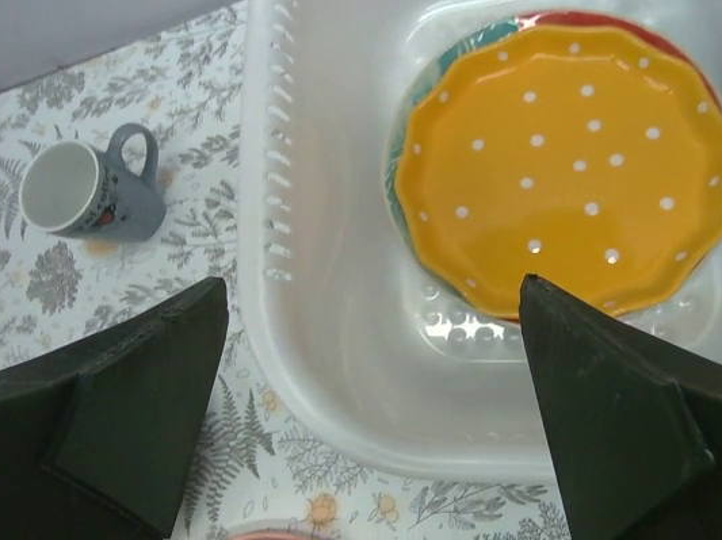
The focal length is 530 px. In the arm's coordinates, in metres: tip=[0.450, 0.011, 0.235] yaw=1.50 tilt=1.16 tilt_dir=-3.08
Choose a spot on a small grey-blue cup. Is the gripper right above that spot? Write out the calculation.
Small grey-blue cup: at (81, 191)
Where the gripper would land: (468, 334)
Error right in the picture ≈ -0.261 m
Error up in the picture ≈ 0.098 m
Picture right, in the arm's axes = (cos(yaw), sin(yaw)) = (cos(1.50), sin(1.50)) = (0.071, 0.997)
Picture up, in the arm's axes = (-sin(yaw), cos(yaw)) = (-0.997, 0.071)
Move = error right * picture right + error up * picture up = -0.261 * (0.071, 0.997) + 0.098 * (-0.997, 0.071) = (-0.116, -0.253) m
Target = tip + move = (0.450, 0.011) + (-0.116, -0.253) = (0.334, -0.242) m
Distance to move = sqrt((-0.116)^2 + (-0.253)^2) = 0.278 m
Lined up (within 0.02 m)? 0.278 >= 0.02, so no
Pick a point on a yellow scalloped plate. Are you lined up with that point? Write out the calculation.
Yellow scalloped plate: at (569, 157)
Where the gripper would land: (468, 334)
Error right in the picture ≈ 0.070 m
Error up in the picture ≈ 0.104 m
Picture right, in the arm's axes = (cos(yaw), sin(yaw)) = (cos(1.50), sin(1.50)) = (0.071, 0.997)
Picture up, in the arm's axes = (-sin(yaw), cos(yaw)) = (-0.997, 0.071)
Move = error right * picture right + error up * picture up = 0.070 * (0.071, 0.997) + 0.104 * (-0.997, 0.071) = (-0.099, 0.077) m
Target = tip + move = (0.450, 0.011) + (-0.099, 0.077) = (0.351, 0.088) m
Distance to move = sqrt((-0.099)^2 + 0.077^2) = 0.125 m
Lined up (within 0.02 m)? 0.125 >= 0.02, so no
